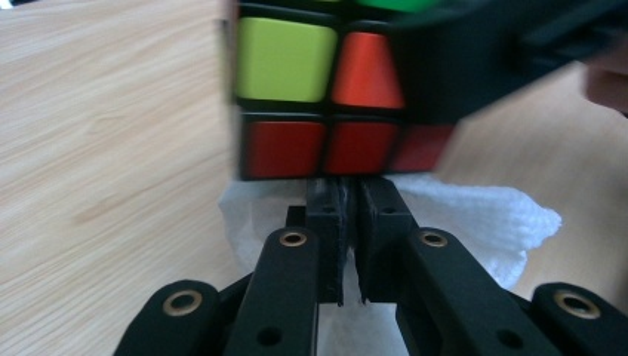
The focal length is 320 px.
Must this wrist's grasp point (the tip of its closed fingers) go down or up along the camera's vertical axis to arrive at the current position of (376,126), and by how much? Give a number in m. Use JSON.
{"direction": "up", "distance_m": 0.020}

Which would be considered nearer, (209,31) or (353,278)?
(353,278)

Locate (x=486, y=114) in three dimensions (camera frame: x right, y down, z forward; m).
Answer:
(0.120, -0.044, 0.223)

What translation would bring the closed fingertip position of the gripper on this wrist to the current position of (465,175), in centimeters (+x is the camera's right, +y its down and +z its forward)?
(7.8, -0.9, 7.3)

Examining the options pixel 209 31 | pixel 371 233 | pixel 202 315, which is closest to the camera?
pixel 202 315

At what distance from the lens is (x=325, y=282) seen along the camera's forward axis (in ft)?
0.264

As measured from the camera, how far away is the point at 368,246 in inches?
3.11

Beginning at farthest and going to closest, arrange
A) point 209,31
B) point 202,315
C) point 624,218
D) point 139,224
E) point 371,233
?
point 209,31
point 624,218
point 139,224
point 371,233
point 202,315

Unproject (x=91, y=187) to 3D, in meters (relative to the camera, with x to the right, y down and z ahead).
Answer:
(-0.115, 0.005, 0.165)

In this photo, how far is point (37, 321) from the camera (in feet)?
0.411

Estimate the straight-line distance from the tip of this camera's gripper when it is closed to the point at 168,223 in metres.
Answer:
0.092

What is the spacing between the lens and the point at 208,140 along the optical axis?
0.626 ft

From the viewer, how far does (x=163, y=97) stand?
0.700 feet

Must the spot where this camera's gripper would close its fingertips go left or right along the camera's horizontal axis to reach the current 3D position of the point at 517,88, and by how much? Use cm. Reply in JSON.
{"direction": "right", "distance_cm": 3.0}

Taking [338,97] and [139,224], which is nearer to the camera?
[338,97]

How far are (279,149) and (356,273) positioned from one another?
0.046m

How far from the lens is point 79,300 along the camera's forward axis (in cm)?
13.1

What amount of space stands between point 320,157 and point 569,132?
0.221 metres

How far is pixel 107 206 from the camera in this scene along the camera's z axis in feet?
0.521

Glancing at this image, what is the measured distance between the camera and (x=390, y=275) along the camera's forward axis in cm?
7.8

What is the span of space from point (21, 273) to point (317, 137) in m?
0.149

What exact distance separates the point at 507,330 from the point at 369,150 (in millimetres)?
48

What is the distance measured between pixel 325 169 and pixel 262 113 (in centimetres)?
2.5

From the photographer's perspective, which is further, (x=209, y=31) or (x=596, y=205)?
(x=209, y=31)

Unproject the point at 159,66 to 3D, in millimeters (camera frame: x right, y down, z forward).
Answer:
(-114, -82, 235)

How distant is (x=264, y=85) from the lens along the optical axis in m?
0.060

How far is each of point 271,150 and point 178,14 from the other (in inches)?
10.96
